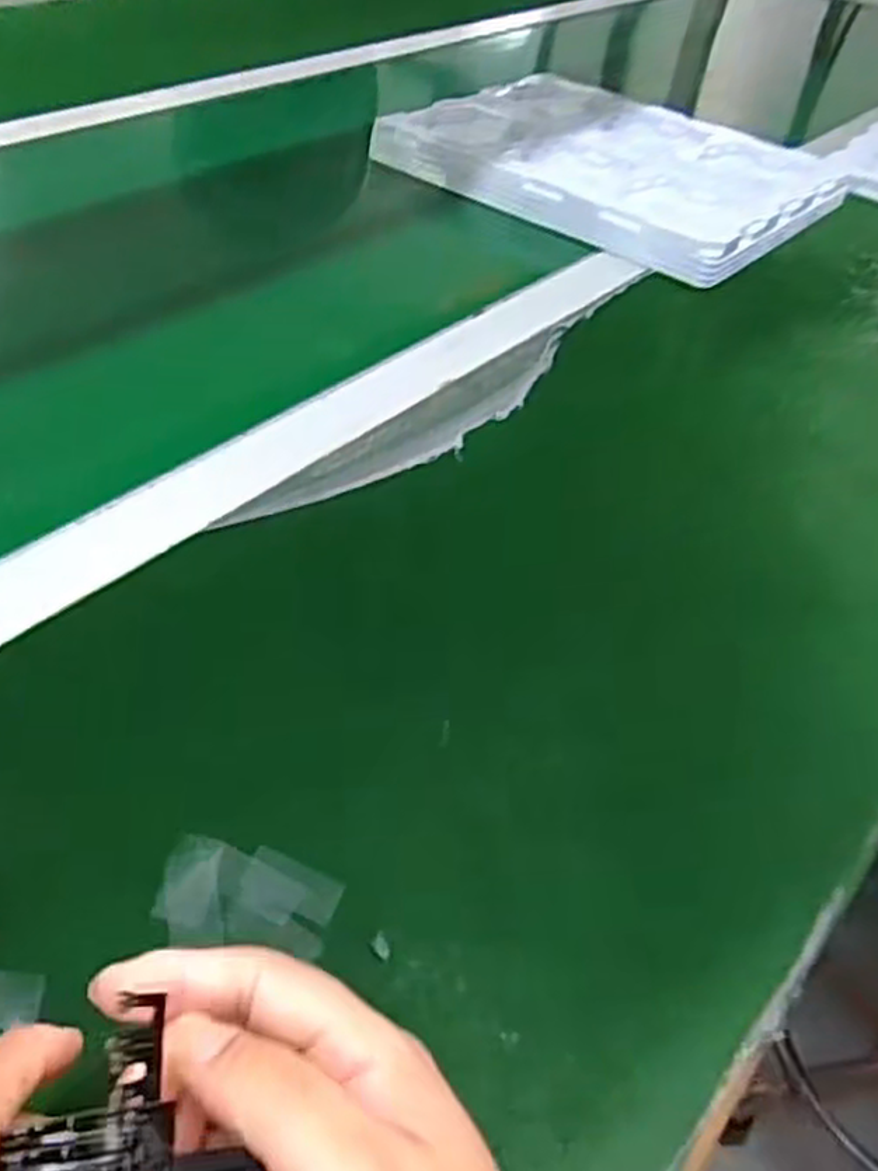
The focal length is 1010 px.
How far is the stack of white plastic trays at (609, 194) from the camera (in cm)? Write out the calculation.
Edge pixels: (382, 116), (782, 243)
Actual span ≈ 35.2 cm
Apparent span = sqrt((782 - 382)^2 + (243 - 116)^2) = 420 px
Depth = focal length * actual span / apparent span = 1010 * 35.2 / 420 = 84.6 cm
